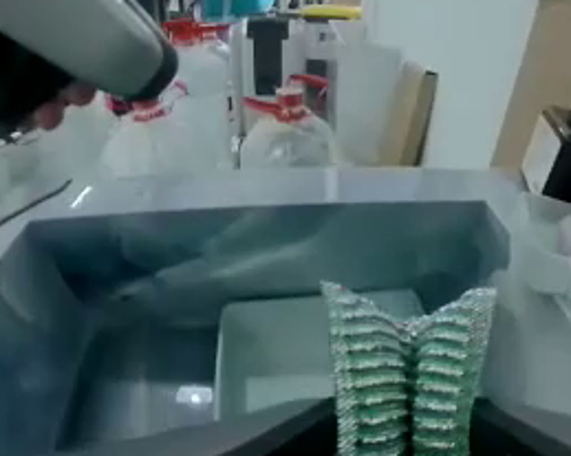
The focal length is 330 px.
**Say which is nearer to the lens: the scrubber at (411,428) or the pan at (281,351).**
It's the scrubber.

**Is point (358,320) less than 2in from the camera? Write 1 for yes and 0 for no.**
0

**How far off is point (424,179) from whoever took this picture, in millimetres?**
Approximately 240mm.

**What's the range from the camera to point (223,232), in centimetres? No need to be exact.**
Somewhere near 24cm.

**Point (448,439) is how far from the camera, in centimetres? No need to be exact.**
8cm or so.

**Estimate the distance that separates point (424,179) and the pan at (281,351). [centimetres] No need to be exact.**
18cm or so.

